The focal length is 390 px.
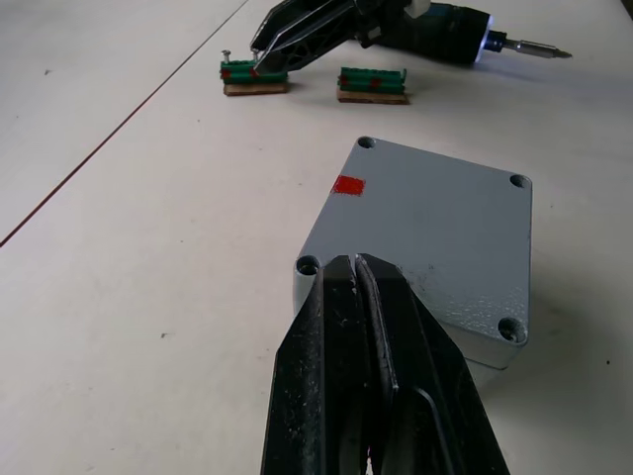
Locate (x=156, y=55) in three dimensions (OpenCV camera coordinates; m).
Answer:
(-0.129, -0.146, 0.311)

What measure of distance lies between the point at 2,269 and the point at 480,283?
0.21 meters

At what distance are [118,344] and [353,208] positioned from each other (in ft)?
0.38

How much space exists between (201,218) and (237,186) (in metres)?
0.03

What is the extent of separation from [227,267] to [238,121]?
11.7 cm

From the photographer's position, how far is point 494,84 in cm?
29.7

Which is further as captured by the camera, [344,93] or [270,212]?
[344,93]

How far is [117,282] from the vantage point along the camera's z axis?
0.18 metres

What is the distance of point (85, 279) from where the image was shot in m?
0.18

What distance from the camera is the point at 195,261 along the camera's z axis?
189 millimetres

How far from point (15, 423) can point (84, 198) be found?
116 mm

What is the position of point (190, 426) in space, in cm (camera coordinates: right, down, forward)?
(-4.7, 7.1, 14.4)

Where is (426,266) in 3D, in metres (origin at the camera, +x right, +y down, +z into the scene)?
(0.034, 0.009, 0.120)

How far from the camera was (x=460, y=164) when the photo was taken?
0.496 feet

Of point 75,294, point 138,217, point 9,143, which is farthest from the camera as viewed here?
point 9,143

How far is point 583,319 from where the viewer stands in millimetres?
174

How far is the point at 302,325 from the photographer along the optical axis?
0.07 meters

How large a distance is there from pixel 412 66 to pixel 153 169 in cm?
21.3

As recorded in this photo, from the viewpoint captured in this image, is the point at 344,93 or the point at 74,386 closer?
the point at 74,386

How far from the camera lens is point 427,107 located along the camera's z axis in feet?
0.90

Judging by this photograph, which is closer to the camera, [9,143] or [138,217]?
[138,217]

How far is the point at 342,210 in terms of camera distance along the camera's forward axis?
0.440 ft

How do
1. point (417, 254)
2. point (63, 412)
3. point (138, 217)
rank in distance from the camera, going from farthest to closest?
point (138, 217) > point (63, 412) > point (417, 254)
